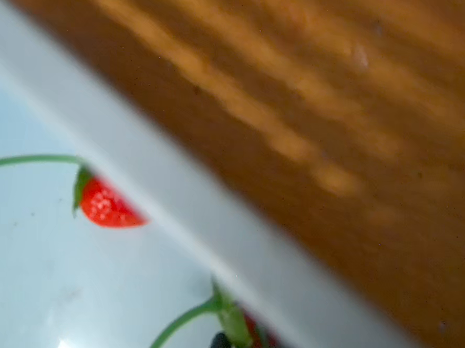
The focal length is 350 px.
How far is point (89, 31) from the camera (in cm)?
11.5
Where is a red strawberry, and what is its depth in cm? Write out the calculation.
Location: (104, 206)
Edges: (84, 187), (124, 227)
Apparent size = √((124 − 84)² + (227 − 187)²) = 57 px
Actual size ≈ 1.6 cm
Distance = focal length × actual size / apparent size = 350 × 1.6 / 57 = 9.8 cm
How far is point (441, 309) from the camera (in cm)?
9.8
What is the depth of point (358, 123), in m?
0.11
